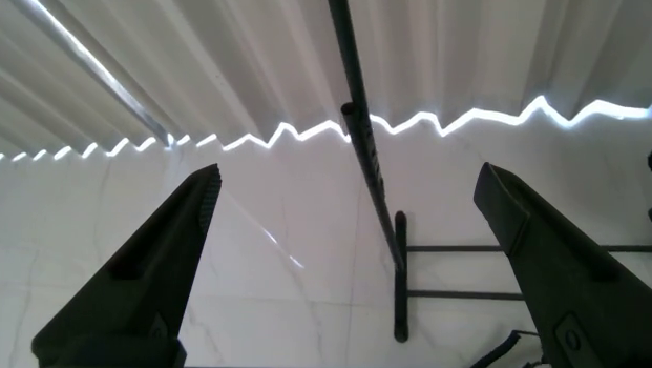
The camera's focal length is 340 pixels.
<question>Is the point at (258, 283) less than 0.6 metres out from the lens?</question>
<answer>nope</answer>
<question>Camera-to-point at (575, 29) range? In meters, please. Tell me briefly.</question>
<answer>I'd say 1.0 metres.</answer>
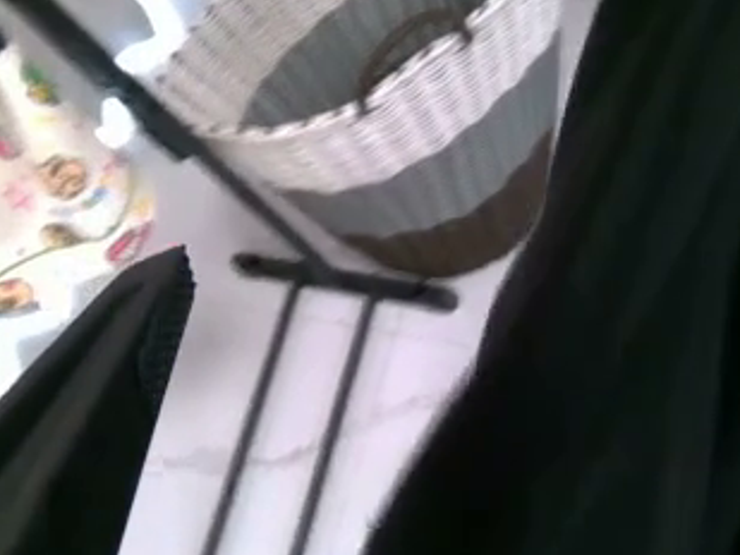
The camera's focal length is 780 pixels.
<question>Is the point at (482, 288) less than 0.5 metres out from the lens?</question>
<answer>nope</answer>
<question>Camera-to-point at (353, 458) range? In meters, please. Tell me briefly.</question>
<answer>I'd say 1.2 metres.</answer>
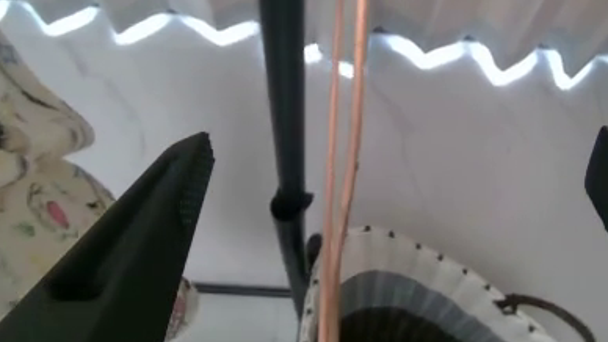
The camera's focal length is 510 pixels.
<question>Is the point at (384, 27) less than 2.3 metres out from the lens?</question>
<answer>yep</answer>
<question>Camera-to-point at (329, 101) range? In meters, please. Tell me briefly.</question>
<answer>I'd say 1.2 metres.</answer>
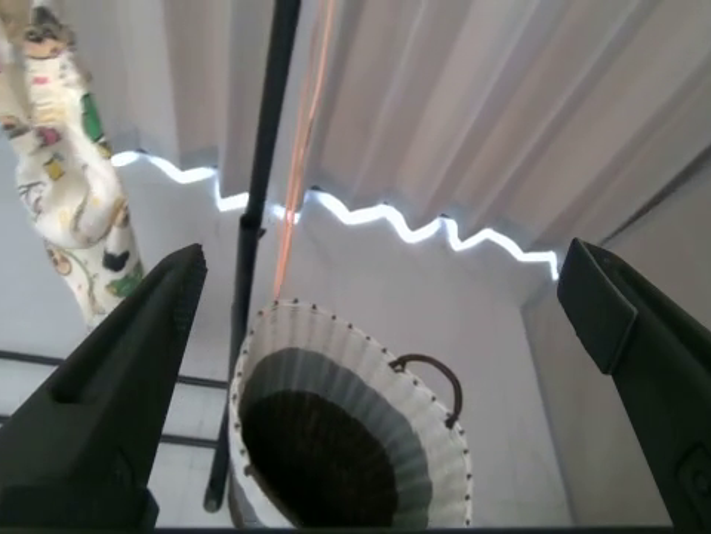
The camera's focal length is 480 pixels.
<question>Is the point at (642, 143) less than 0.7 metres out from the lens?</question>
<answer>nope</answer>
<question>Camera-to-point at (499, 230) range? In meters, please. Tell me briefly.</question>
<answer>I'd say 1.6 metres.</answer>
